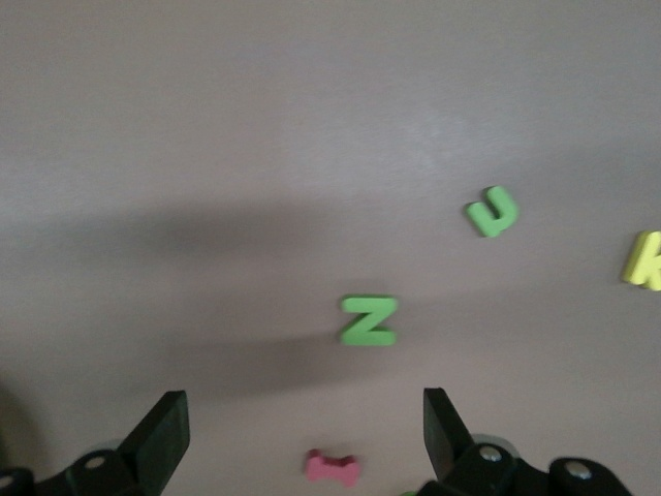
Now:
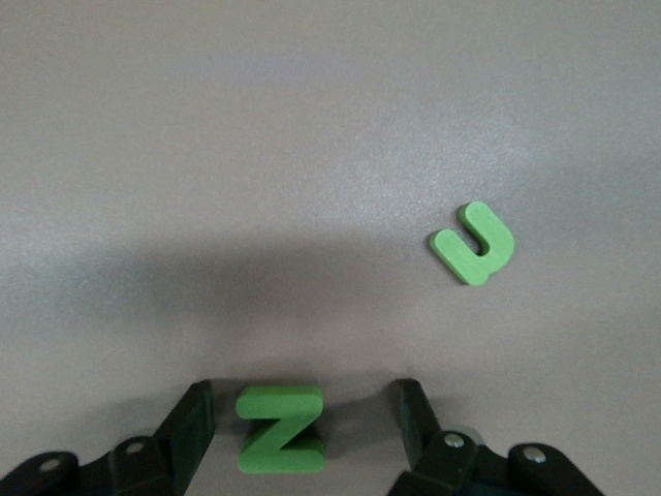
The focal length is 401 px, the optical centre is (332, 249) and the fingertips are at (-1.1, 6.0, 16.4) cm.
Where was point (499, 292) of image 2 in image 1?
[508, 242]
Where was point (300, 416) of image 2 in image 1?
[383, 311]
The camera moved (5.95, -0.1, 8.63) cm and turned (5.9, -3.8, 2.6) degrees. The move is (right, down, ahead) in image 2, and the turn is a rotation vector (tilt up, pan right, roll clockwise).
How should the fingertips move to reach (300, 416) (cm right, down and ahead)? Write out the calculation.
In image 1: (383, 311)
Lens distortion: small
With the camera's turn undone = (383, 311) rotated by (-5.9, 3.8, -2.6) degrees = (416, 352)
Parallax in x = 416 - 300 = 116 px
Pixels from centre = 416 - 332 = 84 px
Depth = (focal length * move right - pixels from centre * move ahead) / parallax = (401 * 5.95 - 84 * 8.63) / 116 = (2385.95 - 724.92) / 116 = 1661.03 / 116 = 14.3 cm
Right of the camera = (x - centre x) * depth / focal length = (300 - 332) * 14.3 / 401 = -1.1 cm
Down from the camera = (y - centre y) * depth / focal length = (416 - 249) * 14.3 / 401 = 6.0 cm
From the fingertips = (right, down, depth) - fingertips = (-1.1, 6.0, 14.3) - (-1.1, 6.0, 16.4) = (0.0, 0.0, -2.1) cm
If I closed now, would that point be between the fingertips? yes
